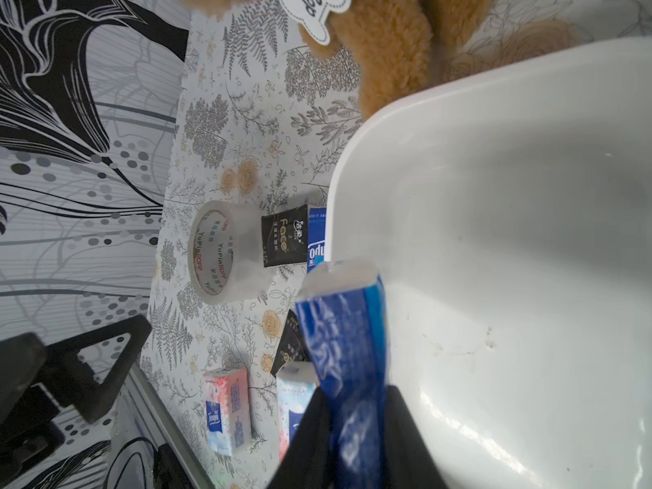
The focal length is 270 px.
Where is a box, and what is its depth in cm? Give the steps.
Pixel: (225, 384)
Endpoints: (206, 413), (249, 411)
Size in pixels = √((249 - 206)² + (413 - 411)²) = 43 px
Physical size ≈ 4.6 cm
Depth = focal length × physical size / size in pixels = 270 × 4.6 / 43 = 28.9 cm
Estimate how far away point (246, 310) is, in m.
0.315
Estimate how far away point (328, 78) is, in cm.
25.0
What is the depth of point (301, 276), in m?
0.265
